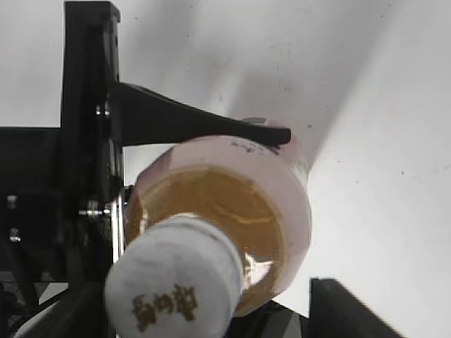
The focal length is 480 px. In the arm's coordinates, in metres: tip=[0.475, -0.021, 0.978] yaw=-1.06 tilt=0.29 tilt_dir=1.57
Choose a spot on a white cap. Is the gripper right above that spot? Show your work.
White cap: at (175, 301)
Spot straight below the gripper: (206, 315)
Offset right in the picture ≈ -0.003 m
Offset up in the picture ≈ 0.012 m
Picture right, in the arm's axes = (cos(yaw), sin(yaw)) = (cos(-1.06), sin(-1.06)) = (0.489, -0.872)
Picture up, in the arm's axes = (-sin(yaw), cos(yaw)) = (0.872, 0.489)
Move = offset right × picture right + offset up × picture up = -0.003 × (0.489, -0.872) + 0.012 × (0.872, 0.489) = (0.009, 0.008) m
New position = tip + move = (0.475, -0.021) + (0.009, 0.008) = (0.484, -0.013) m
Length of the move = √(0.009² + 0.008²) = 0.012 m
Lined up (within 0.02 m)? 0.012 < 0.02, so yes
